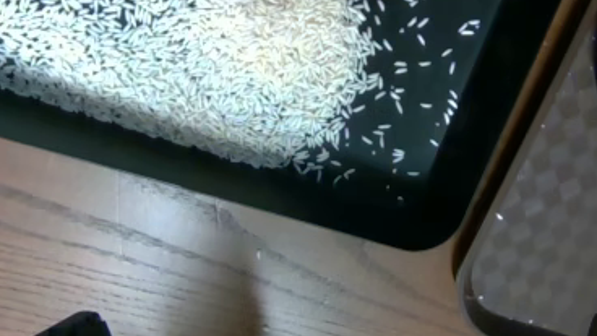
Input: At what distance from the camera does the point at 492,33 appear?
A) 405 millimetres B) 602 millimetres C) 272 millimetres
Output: C) 272 millimetres
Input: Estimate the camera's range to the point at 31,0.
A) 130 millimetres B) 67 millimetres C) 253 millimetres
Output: C) 253 millimetres
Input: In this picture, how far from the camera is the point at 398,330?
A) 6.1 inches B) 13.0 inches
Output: B) 13.0 inches
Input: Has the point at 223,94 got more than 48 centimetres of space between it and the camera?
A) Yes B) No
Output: B) No
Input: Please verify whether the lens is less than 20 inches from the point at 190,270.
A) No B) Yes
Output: B) Yes
